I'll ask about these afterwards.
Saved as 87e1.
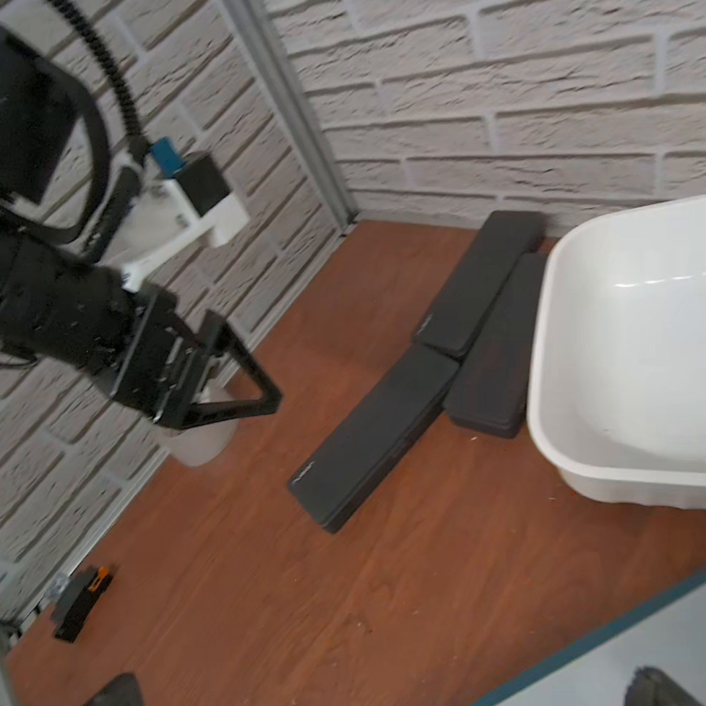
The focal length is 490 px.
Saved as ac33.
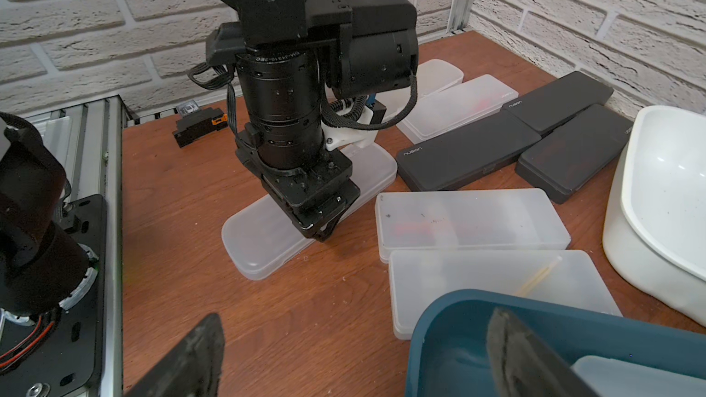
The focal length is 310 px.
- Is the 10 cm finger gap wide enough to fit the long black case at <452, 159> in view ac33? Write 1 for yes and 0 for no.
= 1
